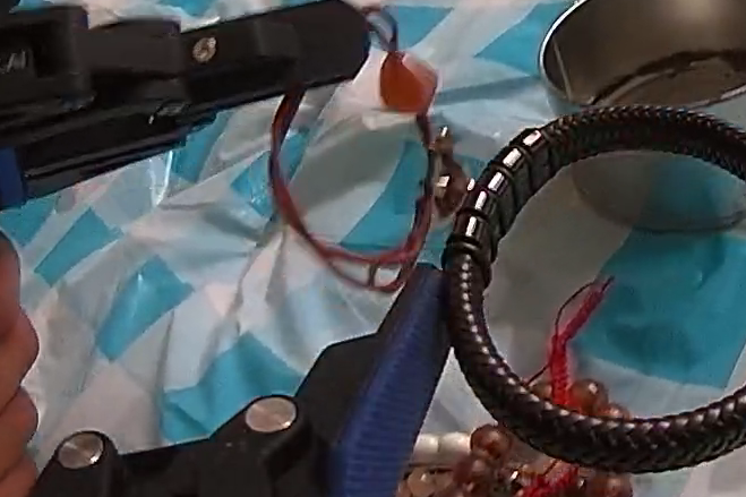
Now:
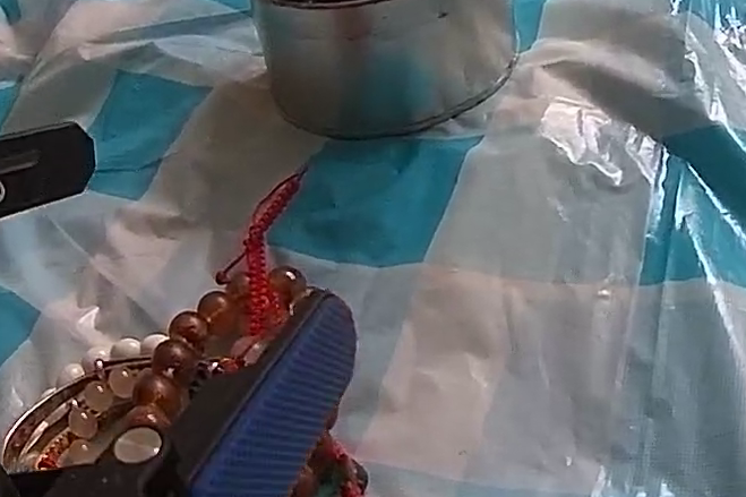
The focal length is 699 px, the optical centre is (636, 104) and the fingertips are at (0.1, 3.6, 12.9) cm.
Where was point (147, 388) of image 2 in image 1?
out of view
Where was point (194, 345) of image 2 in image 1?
[495, 458]
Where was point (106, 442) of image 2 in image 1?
out of view
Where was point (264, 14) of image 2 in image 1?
[560, 98]
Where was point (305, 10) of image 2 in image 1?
[608, 108]
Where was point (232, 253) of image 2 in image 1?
[536, 361]
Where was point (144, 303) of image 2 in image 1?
[444, 403]
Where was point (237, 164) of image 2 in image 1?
[538, 260]
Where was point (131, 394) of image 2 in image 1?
out of view
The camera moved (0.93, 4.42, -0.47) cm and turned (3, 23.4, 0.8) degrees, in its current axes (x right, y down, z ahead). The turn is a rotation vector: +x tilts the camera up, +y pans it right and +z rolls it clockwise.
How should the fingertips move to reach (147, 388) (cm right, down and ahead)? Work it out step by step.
Same point in image 1: out of view, so can't triangulate
Depth ≈ 12.3 cm
Right of the camera ≈ -11.4 cm
Down from the camera ≈ 6.6 cm
Offset = (right, down, depth) - fingertips = (-11.4, 6.6, 12.3) - (0.1, 3.6, 12.9) = (-11.5, 3.0, -0.6) cm
If I closed now, would that point be between the fingertips? no
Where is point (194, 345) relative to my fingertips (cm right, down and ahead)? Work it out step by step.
Same point in image 1: (495, 458)
Lens distortion: significant, but it mostly cancels in the depth
Corrected for the turn = (495, 458) rotated by (-3, -23.4, -0.8) degrees = (146, 586)
Disparity in y = 586 - 345 = 241 px
Pixels from centre = 586 - 104 = 482 px
Depth = (focal length * move down - pixels from centre * move ahead) / disparity = (699 * 4.42 - 482 * (-0.47)) / 241 = (3089.58 - (-226.54)) / 241 = 3316.12 / 241 = 13.8 cm
Right of the camera ≈ -10.8 cm
Down from the camera ≈ 5.9 cm
Offset = (right, down, depth) - fingertips = (-10.8, 5.9, 13.8) - (0.1, 3.6, 12.9) = (-10.9, 2.3, 0.9) cm
If I closed now, would that point be between the fingertips? no
